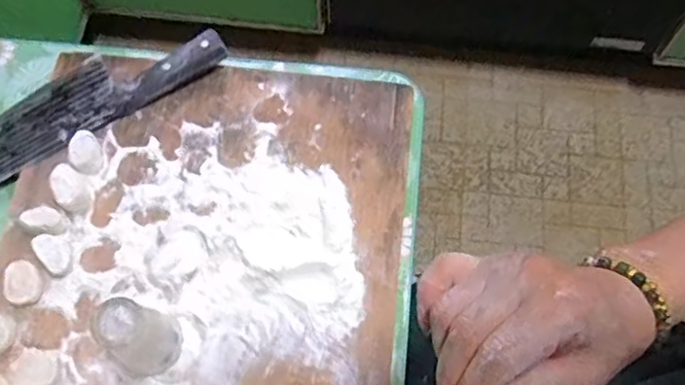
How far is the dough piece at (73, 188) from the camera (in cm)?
54.7
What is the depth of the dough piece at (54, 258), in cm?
52.5
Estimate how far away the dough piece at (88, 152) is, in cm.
56.0
